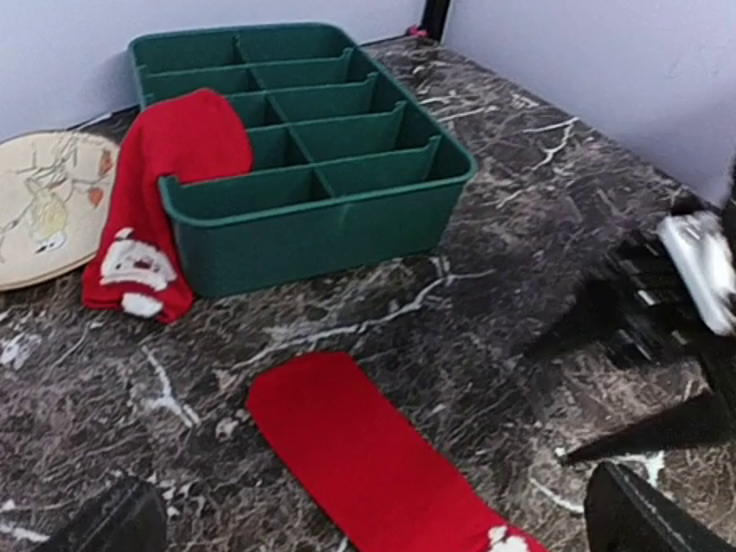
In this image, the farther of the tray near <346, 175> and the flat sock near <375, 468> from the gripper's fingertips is the tray.
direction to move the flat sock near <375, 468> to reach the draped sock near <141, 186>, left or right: left
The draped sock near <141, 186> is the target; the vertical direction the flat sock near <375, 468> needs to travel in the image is up.
